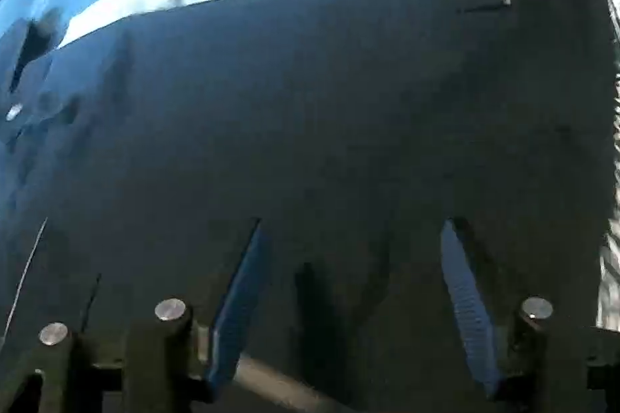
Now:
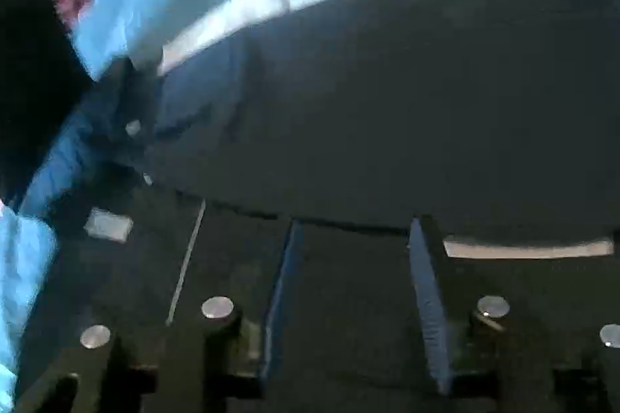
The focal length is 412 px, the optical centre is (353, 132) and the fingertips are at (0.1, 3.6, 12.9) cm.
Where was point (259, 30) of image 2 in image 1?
[140, 23]
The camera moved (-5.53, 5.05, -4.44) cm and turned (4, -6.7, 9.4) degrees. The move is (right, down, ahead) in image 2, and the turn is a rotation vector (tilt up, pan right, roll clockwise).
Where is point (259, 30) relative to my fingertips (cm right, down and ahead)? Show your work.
In image 1: (140, 23)
Lens distortion: too large to triangulate
Depth ~ 33.4 cm
Right of the camera ~ -7.9 cm
Down from the camera ~ -8.7 cm
From the fingertips = (right, down, depth) - fingertips = (-7.9, -8.7, 33.4) - (0.1, 3.6, 12.9) = (-8.0, -12.3, 20.5) cm
If I closed now, would that point be between the fingertips? no
